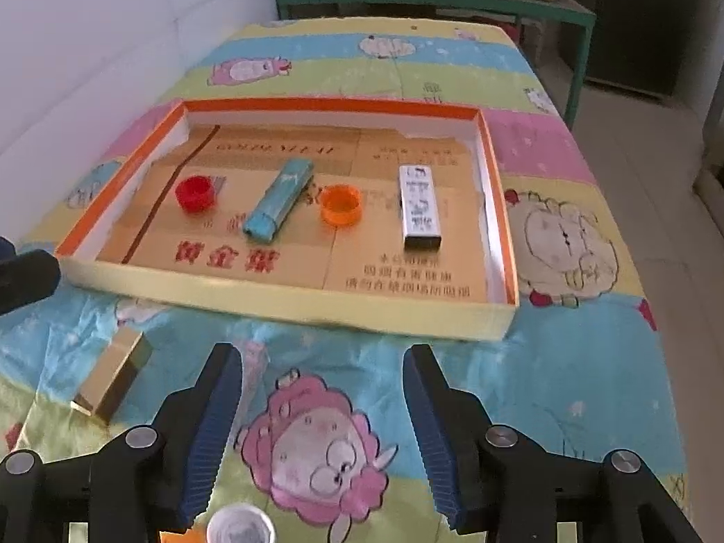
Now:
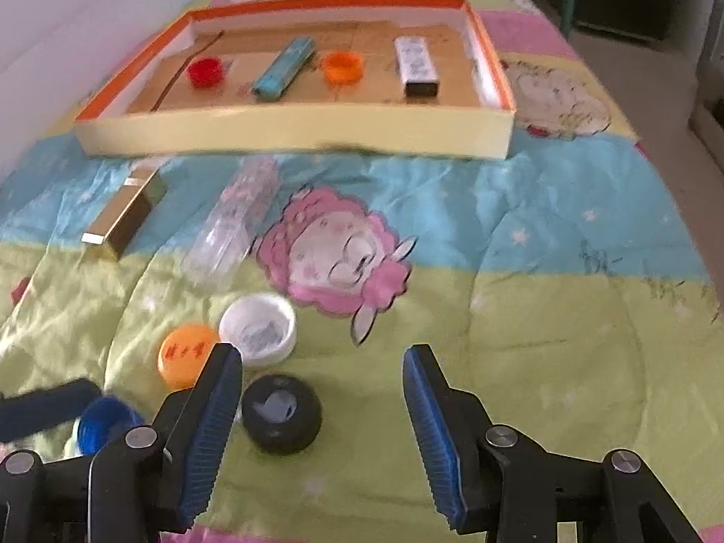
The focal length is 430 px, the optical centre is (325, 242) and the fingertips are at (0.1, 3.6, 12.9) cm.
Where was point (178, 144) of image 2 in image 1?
[165, 296]
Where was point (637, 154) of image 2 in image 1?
[640, 321]
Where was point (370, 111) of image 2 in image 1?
[364, 300]
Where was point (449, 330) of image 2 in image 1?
out of view
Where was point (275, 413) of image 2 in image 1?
out of view
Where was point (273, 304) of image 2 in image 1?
[255, 513]
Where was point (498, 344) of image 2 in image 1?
out of view
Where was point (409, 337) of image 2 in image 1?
out of view
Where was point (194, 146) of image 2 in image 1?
[182, 300]
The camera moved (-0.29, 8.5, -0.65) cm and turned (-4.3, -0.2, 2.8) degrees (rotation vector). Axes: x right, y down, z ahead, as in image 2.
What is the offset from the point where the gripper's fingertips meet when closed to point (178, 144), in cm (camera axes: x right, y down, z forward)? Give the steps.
Match in image 1: (165, 296)
Lens distortion: too large to triangulate
Depth ≈ 26.7 cm
Right of the camera ≈ -9.8 cm
Down from the camera ≈ -6.5 cm
Offset = (right, down, depth) - fingertips = (-9.8, -6.5, 26.7) - (0.1, 3.6, 12.9) = (-9.9, -10.1, 13.8) cm
Between the fingers? no
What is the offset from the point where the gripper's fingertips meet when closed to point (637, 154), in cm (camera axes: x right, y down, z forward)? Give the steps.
Match in image 1: (640, 321)
Lens distortion: too large to triangulate
Depth ≈ 23.4 cm
Right of the camera ≈ 21.5 cm
Down from the camera ≈ -6.1 cm
Offset = (right, down, depth) - fingertips = (21.5, -6.1, 23.4) - (0.1, 3.6, 12.9) = (21.4, -9.7, 10.5) cm
Between the fingers? no
